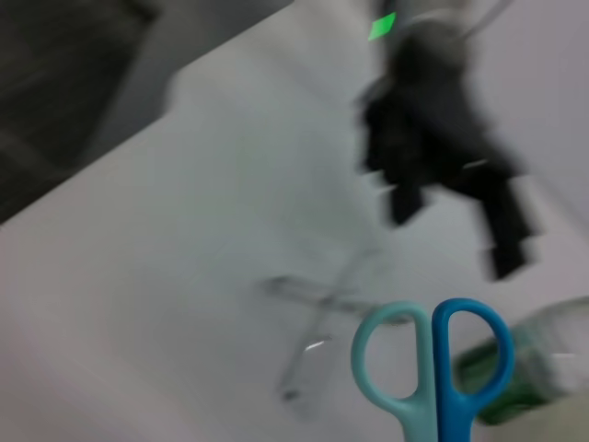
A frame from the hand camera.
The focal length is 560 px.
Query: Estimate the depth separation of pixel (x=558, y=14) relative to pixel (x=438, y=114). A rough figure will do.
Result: 361 mm.
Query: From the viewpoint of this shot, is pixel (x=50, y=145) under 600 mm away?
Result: No.
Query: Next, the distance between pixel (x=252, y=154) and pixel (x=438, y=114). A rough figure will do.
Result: 187 mm.
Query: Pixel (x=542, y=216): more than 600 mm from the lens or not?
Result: Yes.
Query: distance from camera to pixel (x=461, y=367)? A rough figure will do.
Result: 436 mm.
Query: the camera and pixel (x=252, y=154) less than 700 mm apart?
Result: Yes.
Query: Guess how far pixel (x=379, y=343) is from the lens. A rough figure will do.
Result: 444 mm.
